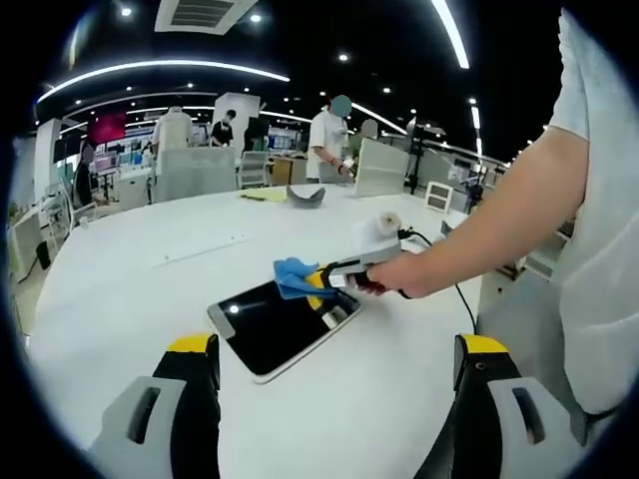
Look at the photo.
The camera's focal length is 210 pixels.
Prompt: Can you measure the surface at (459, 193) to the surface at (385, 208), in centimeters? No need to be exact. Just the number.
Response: 415

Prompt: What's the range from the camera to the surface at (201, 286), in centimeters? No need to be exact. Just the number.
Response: 35

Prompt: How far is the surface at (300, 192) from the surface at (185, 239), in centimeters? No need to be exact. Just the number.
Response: 78

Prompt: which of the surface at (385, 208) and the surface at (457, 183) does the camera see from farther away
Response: surface at (457, 183)

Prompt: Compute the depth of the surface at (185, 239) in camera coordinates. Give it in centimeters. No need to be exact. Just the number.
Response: 50

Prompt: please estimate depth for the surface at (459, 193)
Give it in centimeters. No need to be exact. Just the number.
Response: 419

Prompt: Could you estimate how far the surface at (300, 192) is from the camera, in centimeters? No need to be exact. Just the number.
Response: 119

